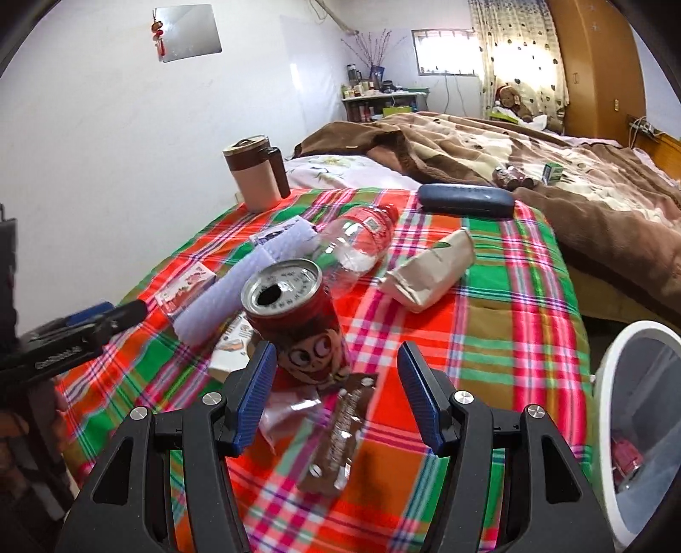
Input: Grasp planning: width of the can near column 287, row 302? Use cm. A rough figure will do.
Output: approximately 4 cm
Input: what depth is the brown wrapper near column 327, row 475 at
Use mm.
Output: approximately 114 mm
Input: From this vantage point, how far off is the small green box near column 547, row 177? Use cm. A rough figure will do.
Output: approximately 50 cm
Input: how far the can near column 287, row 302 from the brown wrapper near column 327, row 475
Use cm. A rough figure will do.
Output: approximately 10 cm
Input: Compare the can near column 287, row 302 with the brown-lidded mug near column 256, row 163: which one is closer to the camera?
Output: the can
